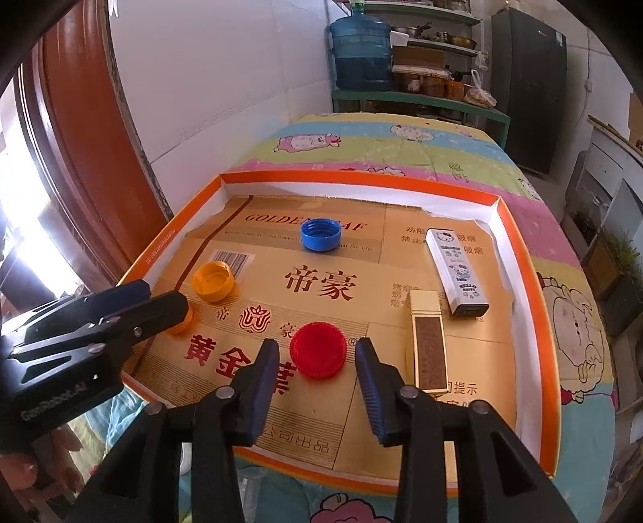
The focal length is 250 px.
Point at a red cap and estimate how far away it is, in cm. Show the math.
Location: (318, 355)
Endpoints: (318, 321), (318, 380)
Size in pixels = 380 − 321 = 59 px
True size ≈ 3.1 cm
Depth = focal length × true size / size in pixels = 250 × 3.1 / 59 = 13.1 cm
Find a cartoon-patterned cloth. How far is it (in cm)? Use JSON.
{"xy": [402, 145], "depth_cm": 34.3}
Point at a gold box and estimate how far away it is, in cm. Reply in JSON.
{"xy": [429, 340], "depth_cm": 11.5}
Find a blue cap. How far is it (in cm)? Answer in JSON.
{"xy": [320, 234], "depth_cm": 18.7}
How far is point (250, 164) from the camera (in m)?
0.336
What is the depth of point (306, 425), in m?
0.113
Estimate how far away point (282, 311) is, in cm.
15.6
